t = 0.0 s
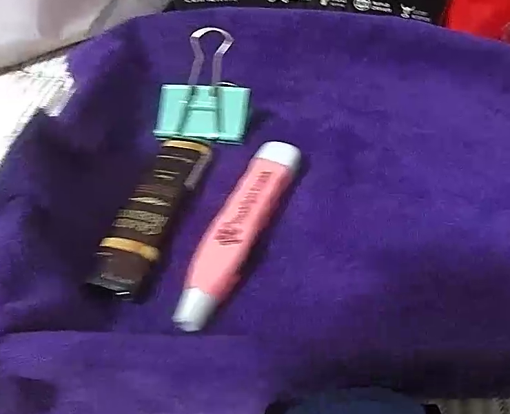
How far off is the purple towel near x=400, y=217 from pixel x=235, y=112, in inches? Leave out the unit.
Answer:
3.5
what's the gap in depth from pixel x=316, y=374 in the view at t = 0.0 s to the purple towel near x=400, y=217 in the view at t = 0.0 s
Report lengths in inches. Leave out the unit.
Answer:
2.7
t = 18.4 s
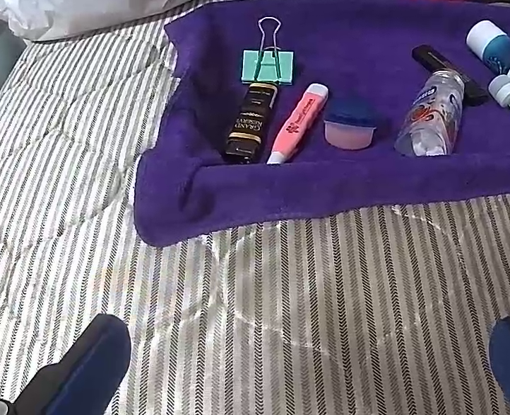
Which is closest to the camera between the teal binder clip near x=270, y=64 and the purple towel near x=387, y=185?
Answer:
purple towel
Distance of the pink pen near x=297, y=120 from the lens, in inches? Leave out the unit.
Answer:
12.0
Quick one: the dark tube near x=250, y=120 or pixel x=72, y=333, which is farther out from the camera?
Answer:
dark tube near x=250, y=120
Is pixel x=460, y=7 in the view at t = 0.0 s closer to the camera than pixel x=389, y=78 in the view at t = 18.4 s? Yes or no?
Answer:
yes
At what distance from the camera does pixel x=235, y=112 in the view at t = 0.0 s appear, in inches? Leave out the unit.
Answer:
7.8
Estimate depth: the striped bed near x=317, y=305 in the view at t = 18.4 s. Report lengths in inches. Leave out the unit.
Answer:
9.6
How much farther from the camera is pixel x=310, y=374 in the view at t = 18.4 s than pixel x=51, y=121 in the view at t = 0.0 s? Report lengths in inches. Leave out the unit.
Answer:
2.7
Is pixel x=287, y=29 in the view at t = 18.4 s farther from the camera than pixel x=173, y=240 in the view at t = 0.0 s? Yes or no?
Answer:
yes
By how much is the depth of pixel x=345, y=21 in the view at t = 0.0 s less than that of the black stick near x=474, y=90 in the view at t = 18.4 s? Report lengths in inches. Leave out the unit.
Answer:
3.3
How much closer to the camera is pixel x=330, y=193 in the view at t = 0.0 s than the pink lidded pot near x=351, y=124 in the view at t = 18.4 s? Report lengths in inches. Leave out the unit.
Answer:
4.0
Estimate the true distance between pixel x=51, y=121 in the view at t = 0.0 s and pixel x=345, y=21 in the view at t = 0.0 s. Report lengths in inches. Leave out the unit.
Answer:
6.7
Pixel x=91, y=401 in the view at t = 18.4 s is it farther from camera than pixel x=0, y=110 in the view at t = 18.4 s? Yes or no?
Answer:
no
